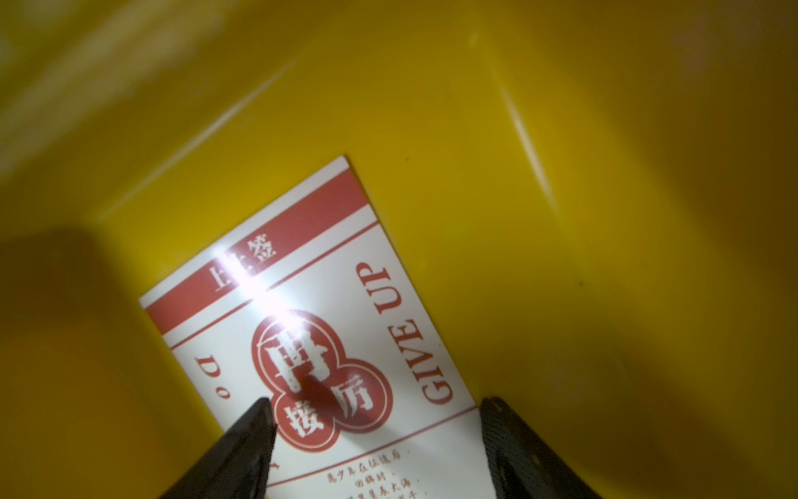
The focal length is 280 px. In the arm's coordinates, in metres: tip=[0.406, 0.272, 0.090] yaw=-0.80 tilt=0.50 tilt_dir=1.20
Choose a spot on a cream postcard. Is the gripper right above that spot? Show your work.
Cream postcard: at (311, 345)
Going straight down, the gripper lands at: (389, 404)
Gap right in the image ≈ -0.028 m
Gap up in the image ≈ 0.019 m
Image right, in the arm's axes = (cos(yaw), sin(yaw)) = (cos(-0.80), sin(-0.80)) = (0.697, -0.717)
Image up, in the arm's axes = (-sin(yaw), cos(yaw)) = (0.717, 0.697)
Move = gap right × image right + gap up × image up = -0.028 × (0.697, -0.717) + 0.019 × (0.717, 0.697) = (-0.006, 0.033) m
Target = tip + move = (0.406, 0.272) + (-0.006, 0.033) = (0.400, 0.305) m
Distance to move = √((-0.006)² + 0.033²) = 0.034 m
Lined up (within 0.02 m)? 0.034 ≥ 0.02, so no
